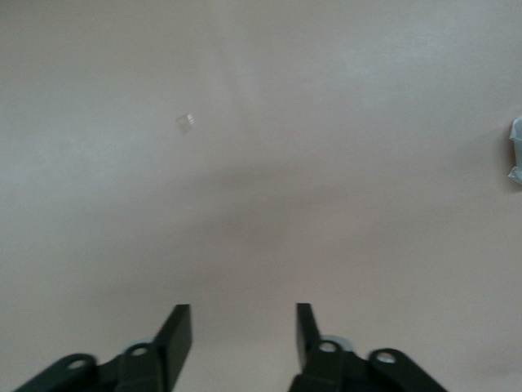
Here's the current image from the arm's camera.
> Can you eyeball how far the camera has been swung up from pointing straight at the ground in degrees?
16
